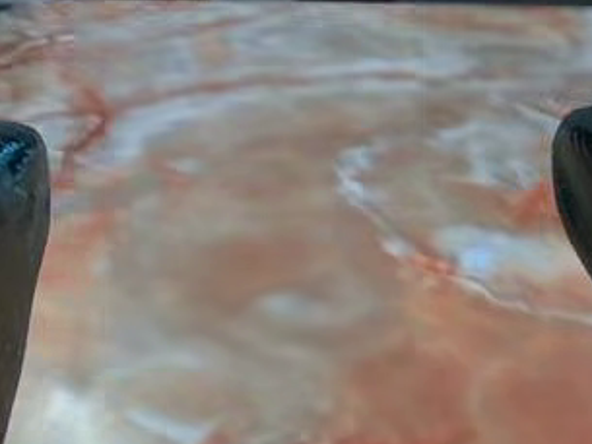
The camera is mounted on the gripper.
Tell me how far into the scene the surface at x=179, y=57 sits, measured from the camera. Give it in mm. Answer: 622
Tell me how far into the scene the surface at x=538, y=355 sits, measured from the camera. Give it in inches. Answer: 11.1
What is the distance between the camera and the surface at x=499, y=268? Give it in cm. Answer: 33.0
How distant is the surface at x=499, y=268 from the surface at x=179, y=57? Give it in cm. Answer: 37.2
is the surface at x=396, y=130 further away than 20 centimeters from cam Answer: Yes.
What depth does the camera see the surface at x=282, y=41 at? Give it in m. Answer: 0.634
